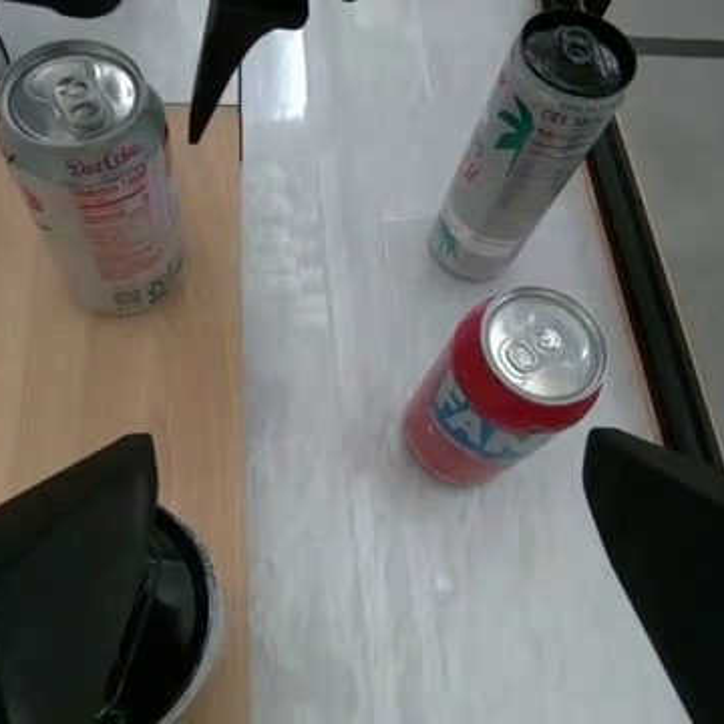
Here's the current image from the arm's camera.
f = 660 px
**Question:** What is the full left/right, up/down, forward/back move of the jaws toward the slim can at pixel column 566, row 71?
(A) 4 in right; 3 in up; 9 in forward
(B) 4 in left; 3 in down; 9 in forward
(C) 4 in right; 3 in down; 9 in forward
(D) 4 in left; 3 in up; 9 in forward
**Answer:** (A) 4 in right; 3 in up; 9 in forward

**Question:** The red can at pixel column 507, row 389, left of the hand or right of it?
(A) left
(B) right
**Answer:** (B) right

**Question:** With 3.3 in more along my pointing direction, would I still be short of the red can at pixel column 507, row 389?
(A) Yes
(B) No
**Answer:** (A) Yes

